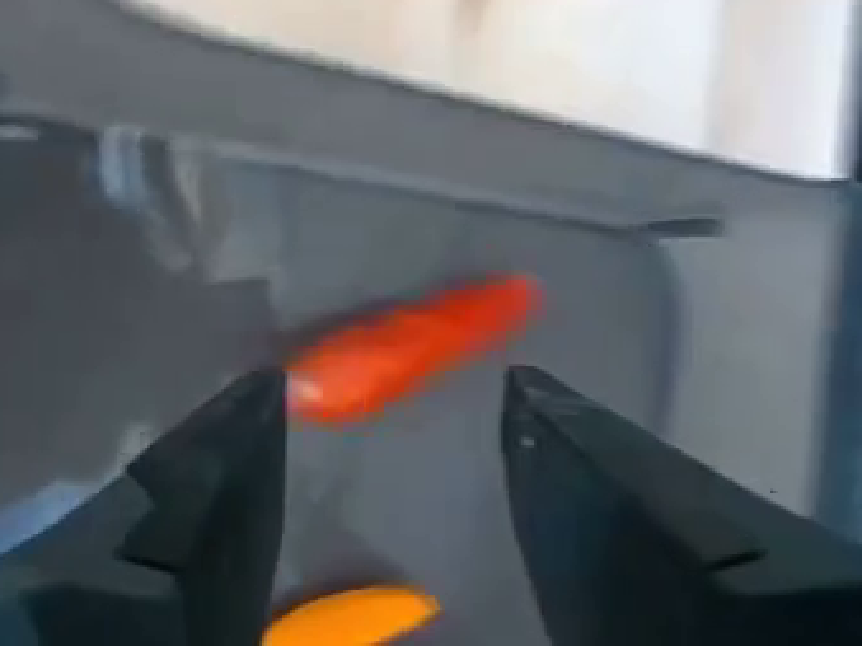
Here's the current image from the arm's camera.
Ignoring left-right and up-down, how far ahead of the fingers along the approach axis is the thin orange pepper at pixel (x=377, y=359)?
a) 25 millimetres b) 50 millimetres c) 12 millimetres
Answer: b
